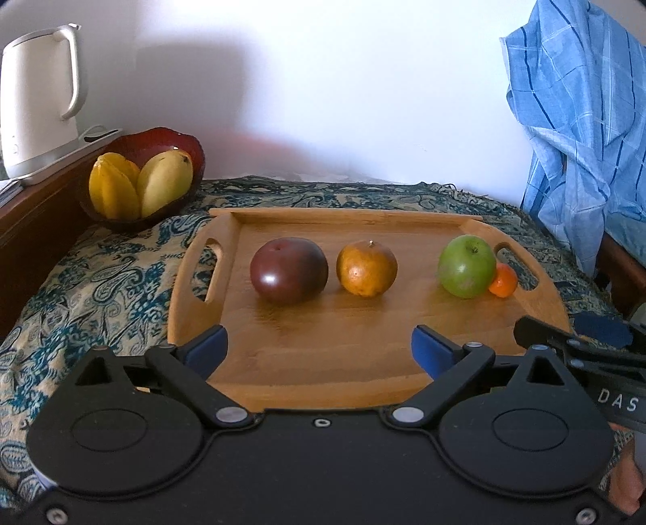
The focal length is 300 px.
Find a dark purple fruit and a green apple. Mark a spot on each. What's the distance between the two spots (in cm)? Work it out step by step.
Dark purple fruit: pixel (288, 269), depth ≈ 23.4 cm
Green apple: pixel (466, 267), depth ≈ 24.8 cm
Difference in the image plane ≈ 15.6 cm
Depth difference = 24.8 − 23.4 = 1.4 cm
Straight-line distance = √(difference in the image plane² + depth difference²) = √(15.6² + 1.4²) = 15.7 cm
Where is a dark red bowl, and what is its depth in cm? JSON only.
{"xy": [170, 141], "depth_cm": 45.3}
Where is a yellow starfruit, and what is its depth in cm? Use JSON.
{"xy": [113, 185], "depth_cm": 32.3}
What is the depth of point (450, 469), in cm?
4.1
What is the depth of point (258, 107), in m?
0.560
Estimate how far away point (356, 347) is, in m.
0.223
